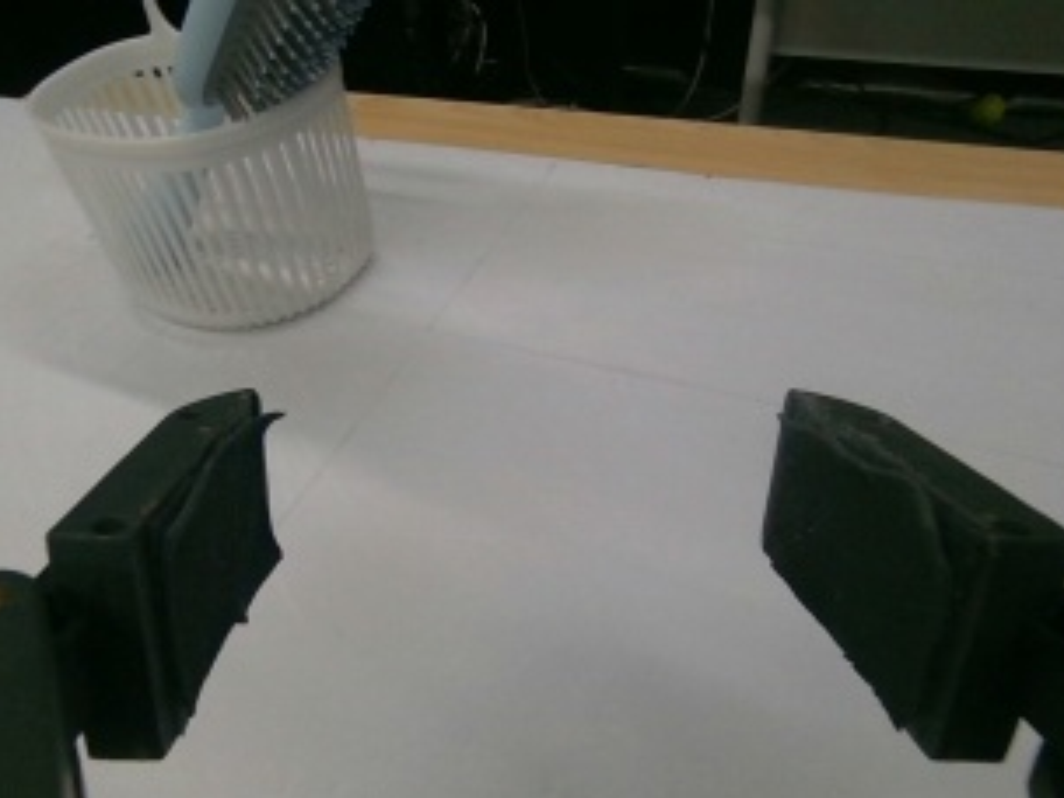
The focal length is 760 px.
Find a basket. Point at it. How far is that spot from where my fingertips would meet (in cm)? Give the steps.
Where the fingertips would meet: at (517, 463), depth ≈ 11.2 cm
Basket: at (229, 208), depth ≈ 29.0 cm
Forward = object depth − fingertip depth = 29.0 − 11.2 = 17.8 cm
Right of the fingertips ≈ -9.6 cm
Down from the fingertips ≈ -8.7 cm
Distance = √(forward² + right² + down²) = √(17.8² + (-9.6)² + (-8.7)²) = 22.0 cm
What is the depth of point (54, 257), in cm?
41.1
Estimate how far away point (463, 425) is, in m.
0.281
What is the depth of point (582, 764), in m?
0.192
